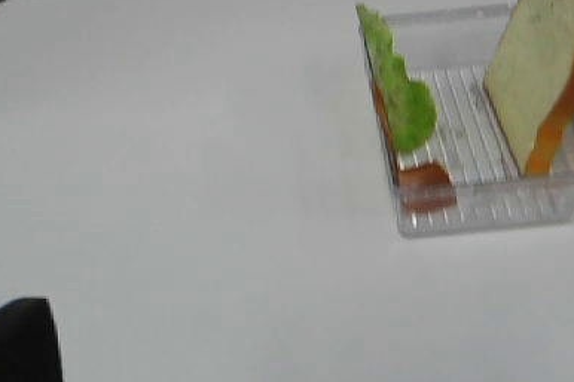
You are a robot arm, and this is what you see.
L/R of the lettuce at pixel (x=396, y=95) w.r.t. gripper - Right
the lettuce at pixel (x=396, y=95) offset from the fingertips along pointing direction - 42.1 centimeters
